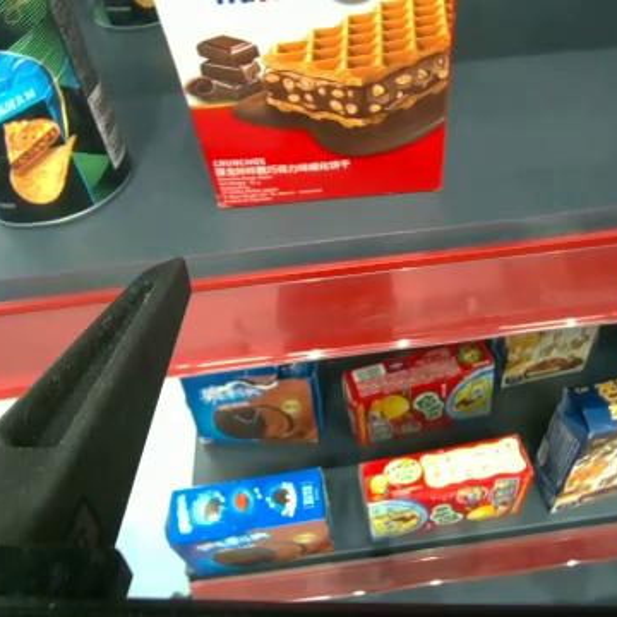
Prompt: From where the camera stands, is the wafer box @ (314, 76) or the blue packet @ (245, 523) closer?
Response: Pretty sure it's the wafer box.

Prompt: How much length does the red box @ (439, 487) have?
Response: 14.8 cm end to end.

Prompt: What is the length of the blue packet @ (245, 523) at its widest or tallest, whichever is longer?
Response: Somewhere around 13.1 cm.

